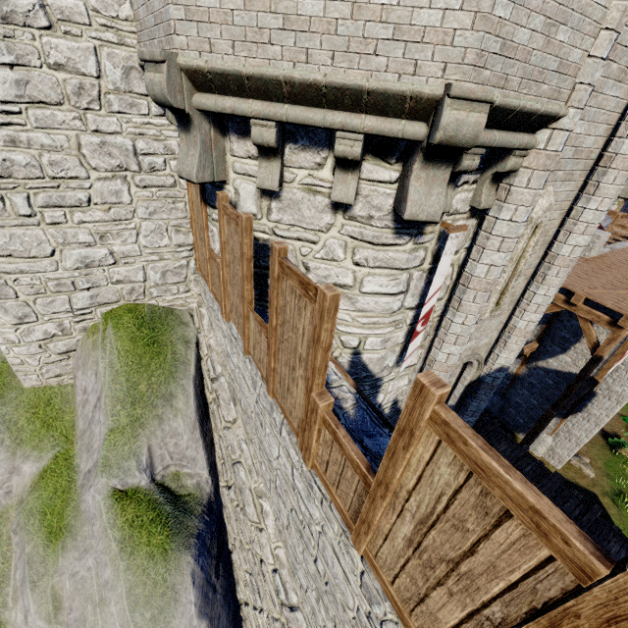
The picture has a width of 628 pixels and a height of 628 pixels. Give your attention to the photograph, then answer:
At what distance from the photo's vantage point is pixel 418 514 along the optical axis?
2109mm

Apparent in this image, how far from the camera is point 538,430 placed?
12.4m

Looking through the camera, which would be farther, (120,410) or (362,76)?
(120,410)

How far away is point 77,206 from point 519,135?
7061 mm

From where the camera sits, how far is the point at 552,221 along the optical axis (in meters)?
6.45

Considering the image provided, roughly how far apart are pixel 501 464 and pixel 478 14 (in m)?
3.62

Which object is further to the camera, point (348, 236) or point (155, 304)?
point (155, 304)

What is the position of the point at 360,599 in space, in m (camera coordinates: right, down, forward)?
(0.48, 2.96, 3.26)

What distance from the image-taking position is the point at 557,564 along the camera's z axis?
1352 millimetres

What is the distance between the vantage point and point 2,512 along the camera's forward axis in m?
6.80

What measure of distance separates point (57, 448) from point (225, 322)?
4.83 m

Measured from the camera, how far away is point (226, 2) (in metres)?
3.16

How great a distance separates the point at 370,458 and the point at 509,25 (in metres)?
4.53

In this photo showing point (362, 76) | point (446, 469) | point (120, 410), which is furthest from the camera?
point (120, 410)

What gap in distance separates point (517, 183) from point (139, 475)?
8253mm

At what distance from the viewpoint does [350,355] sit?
228 inches

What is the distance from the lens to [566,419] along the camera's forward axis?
49.3ft

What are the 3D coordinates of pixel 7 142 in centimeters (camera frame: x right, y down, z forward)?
(-468, -261, 479)

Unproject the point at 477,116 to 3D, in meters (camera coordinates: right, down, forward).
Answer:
(1.63, -1.97, 3.13)

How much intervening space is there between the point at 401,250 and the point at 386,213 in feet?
2.14

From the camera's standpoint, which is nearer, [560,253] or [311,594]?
[311,594]

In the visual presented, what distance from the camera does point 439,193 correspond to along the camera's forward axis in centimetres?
385

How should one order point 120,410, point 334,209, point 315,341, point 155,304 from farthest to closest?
point 155,304 → point 120,410 → point 334,209 → point 315,341
